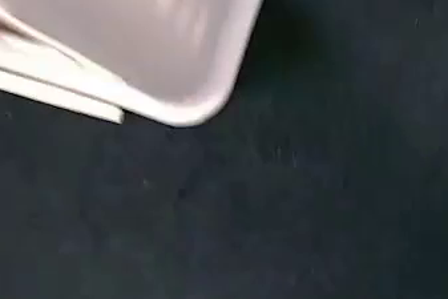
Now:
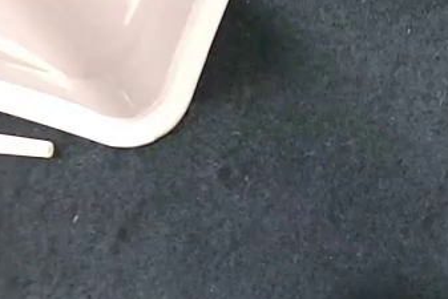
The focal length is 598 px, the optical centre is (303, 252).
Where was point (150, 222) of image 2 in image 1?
[205, 188]
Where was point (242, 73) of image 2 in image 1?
[275, 59]
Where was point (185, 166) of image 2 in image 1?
[230, 142]
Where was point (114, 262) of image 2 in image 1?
[178, 220]
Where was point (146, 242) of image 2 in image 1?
[202, 204]
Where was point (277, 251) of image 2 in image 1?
[305, 214]
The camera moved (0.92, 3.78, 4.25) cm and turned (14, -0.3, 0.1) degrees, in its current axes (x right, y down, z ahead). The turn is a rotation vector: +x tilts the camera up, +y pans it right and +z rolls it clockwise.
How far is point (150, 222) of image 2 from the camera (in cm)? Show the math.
Same point in image 1: (205, 188)
Lens distortion: small
Without the rotation = (205, 188) rotated by (-14, 0.3, -0.1) degrees = (208, 335)
Parallax in y = 335 - 222 = 113 px
Pixels from centre = 335 - 252 = 83 px
Depth = (focal length · move down - pixels from centre · move ahead) / parallax = (598 · 3.78 - 83 · 4.25) / 113 = (2260.44 - 352.75) / 113 = 1907.69 / 113 = 16.9 cm
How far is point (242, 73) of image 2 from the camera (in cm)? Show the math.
Same point in image 1: (275, 59)
Lens distortion: small
Without the rotation = (275, 59) rotated by (-14, 0.3, -0.1) degrees = (279, 211)
Parallax in y = 211 - 73 = 138 px
Pixels from centre = 211 - 252 = -41 px
Depth = (focal length · move down - pixels from centre · move ahead) / parallax = (598 · 3.78 - (-41) · 4.25) / 138 = (2260.44 - (-174.25)) / 138 = 2434.69 / 138 = 17.6 cm
